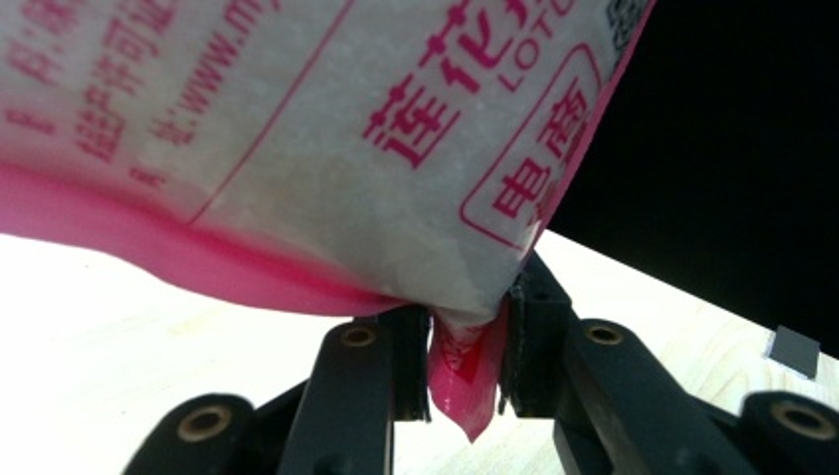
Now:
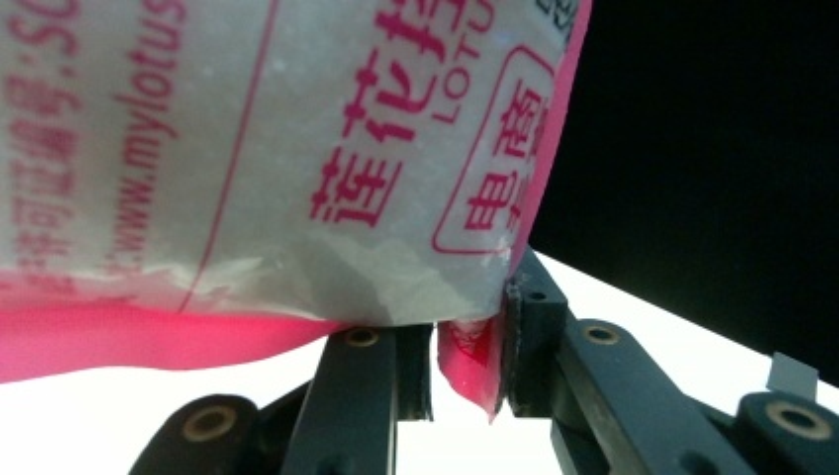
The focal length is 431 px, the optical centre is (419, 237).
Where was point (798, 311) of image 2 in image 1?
[802, 288]
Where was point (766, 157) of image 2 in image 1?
[777, 138]
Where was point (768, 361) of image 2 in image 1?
[770, 333]
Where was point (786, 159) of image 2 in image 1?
[796, 140]
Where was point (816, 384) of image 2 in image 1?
[817, 357]
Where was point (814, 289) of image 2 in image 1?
[818, 267]
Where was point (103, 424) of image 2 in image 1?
[154, 374]
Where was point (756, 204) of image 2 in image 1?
[765, 184]
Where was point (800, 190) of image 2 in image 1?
[808, 171]
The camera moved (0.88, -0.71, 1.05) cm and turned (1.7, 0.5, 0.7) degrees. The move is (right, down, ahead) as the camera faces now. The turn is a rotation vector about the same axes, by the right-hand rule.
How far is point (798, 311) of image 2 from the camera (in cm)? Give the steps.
Same point in image 1: (802, 288)
Lens distortion: small
Without the rotation = (802, 288) rotated by (-1.7, -0.5, -0.7) degrees = (797, 296)
Shift in y = 296 - 311 = -15 px
Pixels from centre = 296 - 237 = 59 px
Depth = (focal length · move down - pixels from centre · move ahead) / shift = (431 · (-0.71) - 59 · 1.05) / (-15) = (-306.01 - 61.95) / (-15) = -367.96 / (-15) = 24.5 cm
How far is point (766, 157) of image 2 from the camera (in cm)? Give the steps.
Same point in image 1: (777, 138)
Lens distortion: small
Without the rotation = (777, 138) rotated by (-1.7, -0.5, -0.7) degrees = (767, 148)
Shift in y = 148 - 157 = -9 px, too small to triangulate
Depth by eye ≈ 23.7 cm
